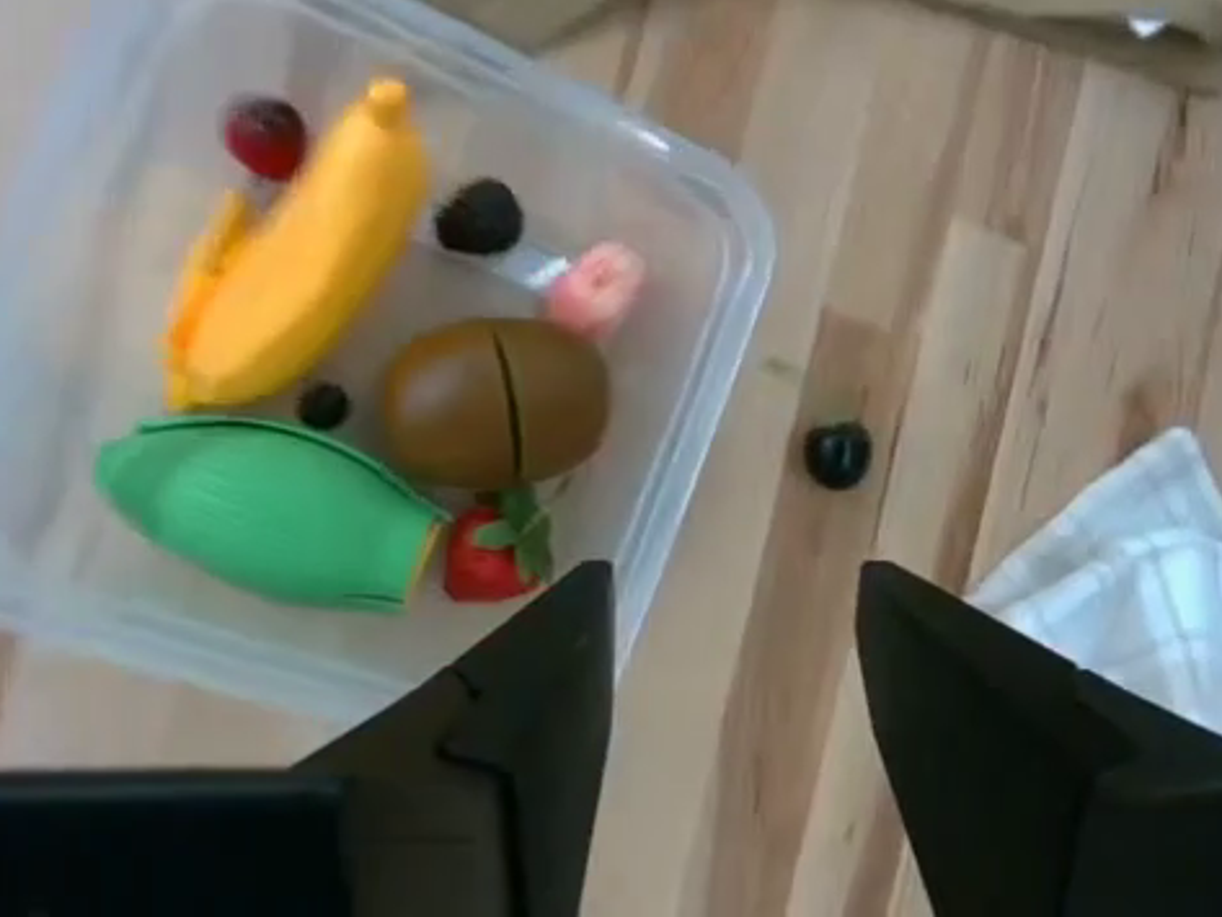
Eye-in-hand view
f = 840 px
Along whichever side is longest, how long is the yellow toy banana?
about 104 millimeters
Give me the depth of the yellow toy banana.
about 221 millimeters
